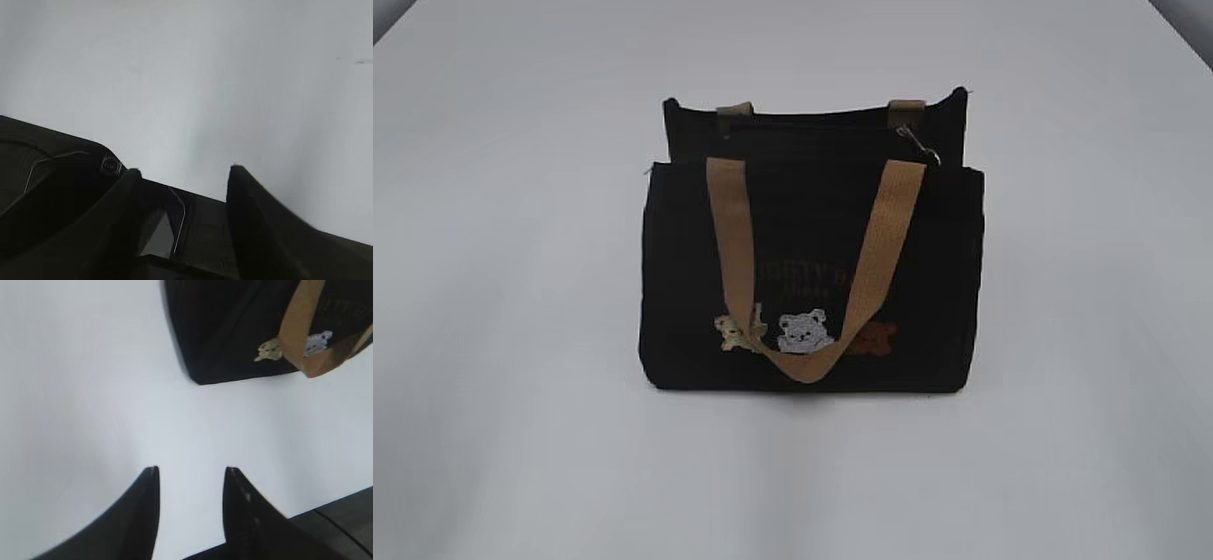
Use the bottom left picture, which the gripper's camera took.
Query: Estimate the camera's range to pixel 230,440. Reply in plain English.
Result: Depth: 0.295 m.
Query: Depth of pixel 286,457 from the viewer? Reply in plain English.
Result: 0.310 m, roughly.
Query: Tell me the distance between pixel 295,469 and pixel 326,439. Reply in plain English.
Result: Approximately 0.055 m.
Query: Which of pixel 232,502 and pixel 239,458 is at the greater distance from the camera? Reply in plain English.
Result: Pixel 239,458, it's more distant.
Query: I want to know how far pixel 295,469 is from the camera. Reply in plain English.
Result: Estimated at 0.310 m.
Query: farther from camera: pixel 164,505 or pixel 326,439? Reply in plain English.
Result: Pixel 326,439.
